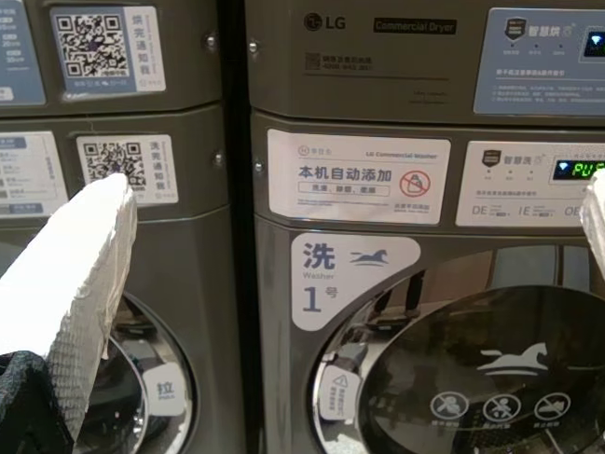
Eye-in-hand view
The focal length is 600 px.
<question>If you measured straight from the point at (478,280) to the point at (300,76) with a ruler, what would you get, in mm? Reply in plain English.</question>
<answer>I get 333 mm.</answer>
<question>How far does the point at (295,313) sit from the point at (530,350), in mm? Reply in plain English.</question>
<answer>Somewhere around 325 mm.</answer>
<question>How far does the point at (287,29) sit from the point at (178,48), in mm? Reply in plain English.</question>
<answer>113 mm</answer>
